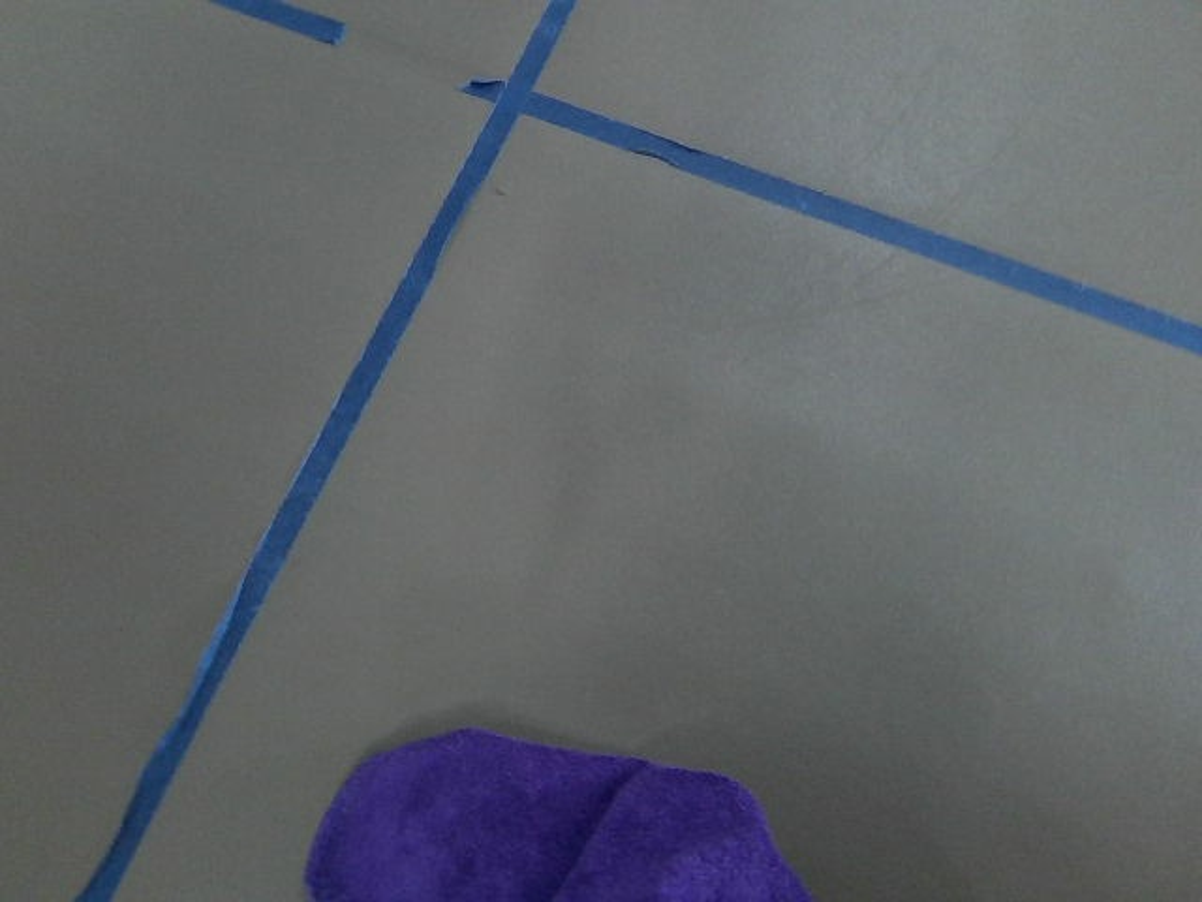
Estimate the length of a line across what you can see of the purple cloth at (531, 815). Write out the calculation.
True size ≈ 12.6 cm
Endpoints: (325, 815), (763, 815)
Size in pixels = 763 − 325 = 438 px
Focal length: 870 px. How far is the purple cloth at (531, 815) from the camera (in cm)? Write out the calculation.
Depth = focal length × true size / size in pixels = 870 × 12.6 / 438 = 25.0 cm
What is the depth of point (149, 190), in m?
0.313
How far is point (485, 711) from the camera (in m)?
0.266
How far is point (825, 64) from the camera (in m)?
0.320
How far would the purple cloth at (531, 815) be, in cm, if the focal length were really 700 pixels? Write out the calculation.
Depth = focal length × true size / size in pixels = 700 × 12.6 / 438 = 20.1 cm
